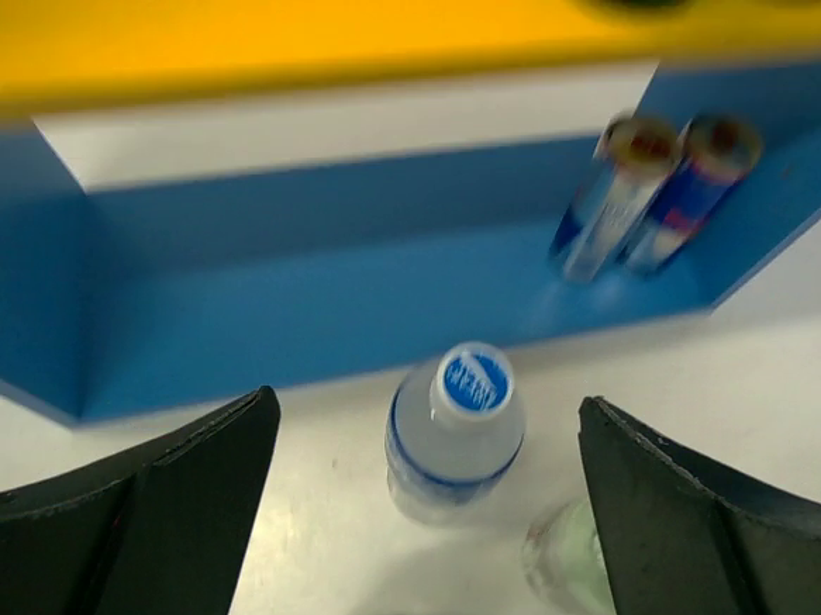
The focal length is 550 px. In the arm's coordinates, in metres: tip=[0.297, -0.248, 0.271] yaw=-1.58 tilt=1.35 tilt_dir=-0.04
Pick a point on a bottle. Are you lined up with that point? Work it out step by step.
Bottle: pixel (455, 432)
Going straight down, the gripper lands at: (387, 533)
Gap right in the picture: about 0.018 m
Gap up in the picture: about 0.014 m
Picture right, in the arm's axes = (cos(yaw), sin(yaw)) = (cos(-1.58), sin(-1.58)) = (-0.009, -1.000)
Picture up, in the arm's axes = (-sin(yaw), cos(yaw)) = (1.000, -0.009)
Move = gap right * picture right + gap up * picture up = 0.018 * (-0.009, -1.000) + 0.014 * (1.000, -0.009) = (0.014, -0.018) m
Target = tip + move = (0.297, -0.248) + (0.014, -0.018) = (0.311, -0.266) m
Distance to move = sqrt(0.014^2 + (-0.018)^2) = 0.023 m
Lined up (within 0.02 m)? 0.023 >= 0.02, so no
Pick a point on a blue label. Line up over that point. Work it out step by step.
Blue label: pixel (476, 383)
Going straight down, the gripper lands at: (387, 533)
Gap right in the picture: about 0.023 m
Gap up in the picture: about 0.028 m
Picture right, in the arm's axes = (cos(yaw), sin(yaw)) = (cos(-1.58), sin(-1.58)) = (-0.009, -1.000)
Picture up, in the arm's axes = (-sin(yaw), cos(yaw)) = (1.000, -0.009)
Move = gap right * picture right + gap up * picture up = 0.023 * (-0.009, -1.000) + 0.028 * (1.000, -0.009) = (0.028, -0.023) m
Target = tip + move = (0.297, -0.248) + (0.028, -0.023) = (0.325, -0.271) m
Distance to move = sqrt(0.028^2 + (-0.023)^2) = 0.036 m
Lined up before the move (within 0.02 m)? 0.036 >= 0.02, so no
